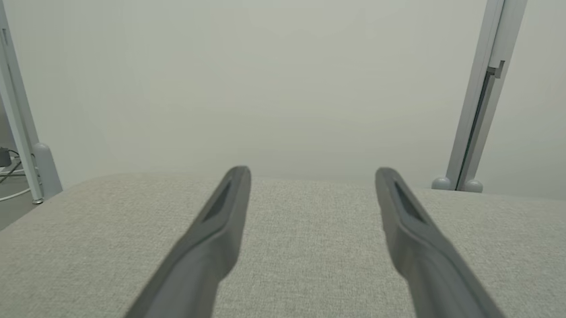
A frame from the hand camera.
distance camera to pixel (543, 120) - 62.5 centimeters
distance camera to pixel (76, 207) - 41.8 centimeters
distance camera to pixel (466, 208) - 38.1 centimeters
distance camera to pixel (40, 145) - 91.0 centimeters
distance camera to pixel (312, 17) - 63.7 centimeters
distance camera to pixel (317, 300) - 26.1 centimeters
